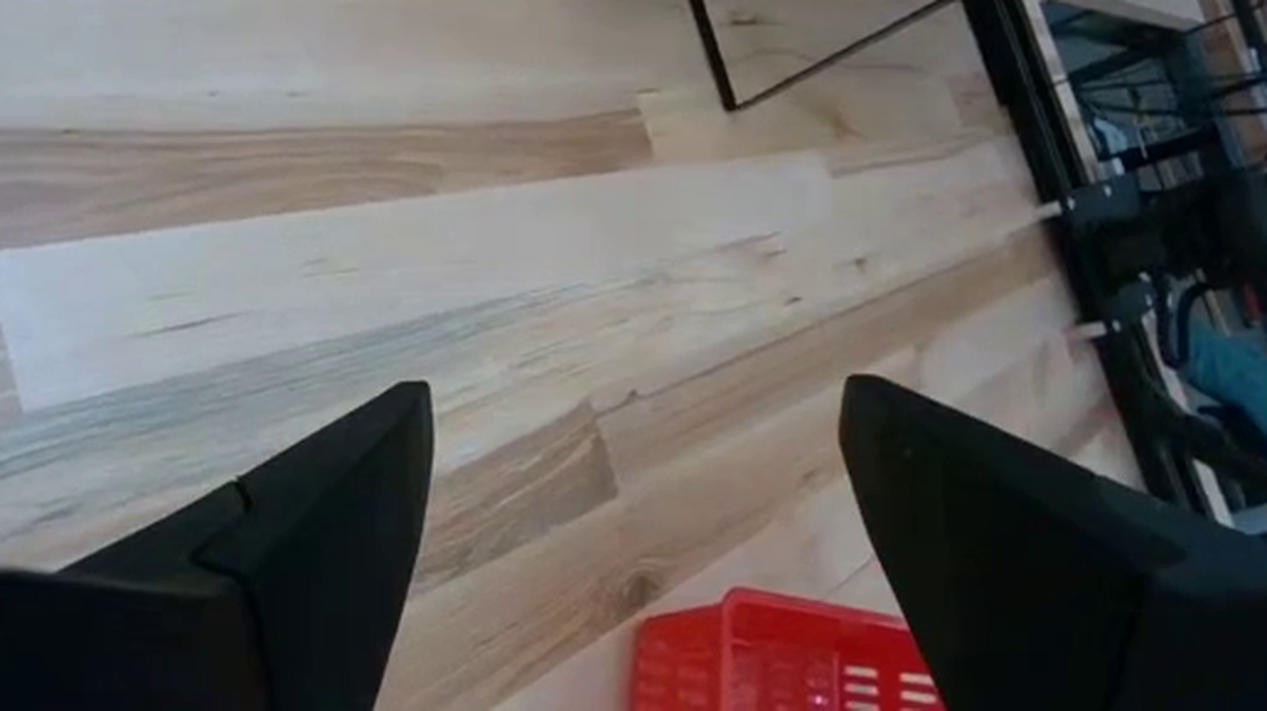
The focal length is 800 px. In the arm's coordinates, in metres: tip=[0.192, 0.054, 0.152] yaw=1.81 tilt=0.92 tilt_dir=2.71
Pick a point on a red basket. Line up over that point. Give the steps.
Red basket: at (766, 650)
Going straight down, the gripper lands at: (238, 482)
Gap right in the picture ≈ 0.230 m
Gap up in the picture ≈ -0.061 m
Picture right, in the arm's axes = (cos(yaw), sin(yaw)) = (cos(1.81), sin(1.81)) = (-0.237, 0.972)
Picture up, in the arm's axes = (-sin(yaw), cos(yaw)) = (-0.972, -0.237)
Move = gap right × picture right + gap up × picture up = 0.230 × (-0.237, 0.972) + (-0.061) × (-0.972, -0.237) = (0.005, 0.238) m
Goal = tip + move = (0.192, 0.054) + (0.005, 0.238) = (0.197, 0.292) m
Distance to move = √(0.005² + 0.238²) = 0.238 m
Lined up already (within 0.02 m)? 0.238 ≥ 0.02, so no
